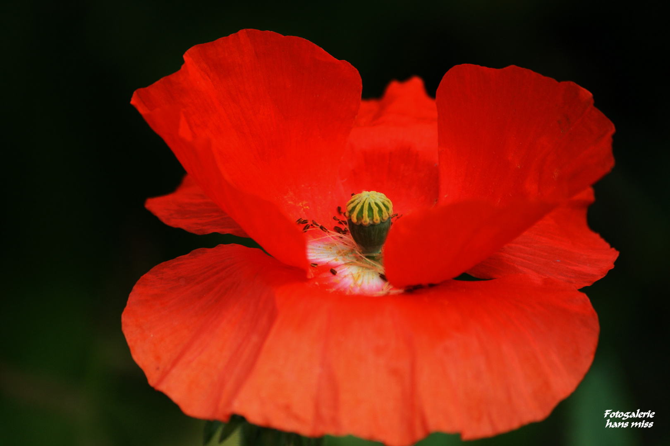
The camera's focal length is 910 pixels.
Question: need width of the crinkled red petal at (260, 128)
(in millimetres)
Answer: 37

